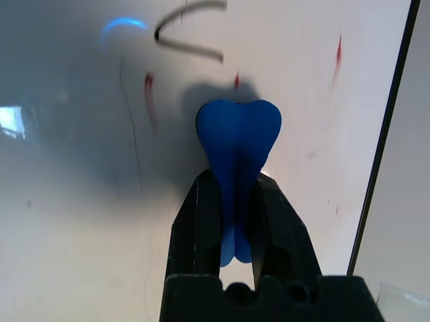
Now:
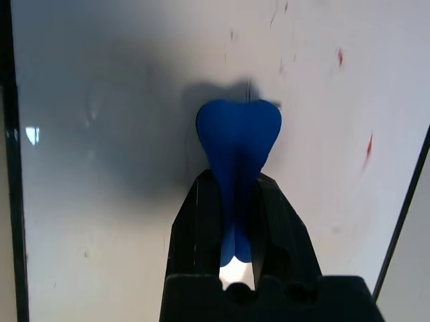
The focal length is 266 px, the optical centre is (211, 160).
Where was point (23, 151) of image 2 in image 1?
out of view
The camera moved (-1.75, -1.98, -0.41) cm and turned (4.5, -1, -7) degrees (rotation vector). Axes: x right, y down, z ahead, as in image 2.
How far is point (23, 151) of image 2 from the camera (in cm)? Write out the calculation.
Match in image 1: out of view, so can't triangulate
Depth ~ 10.1 cm
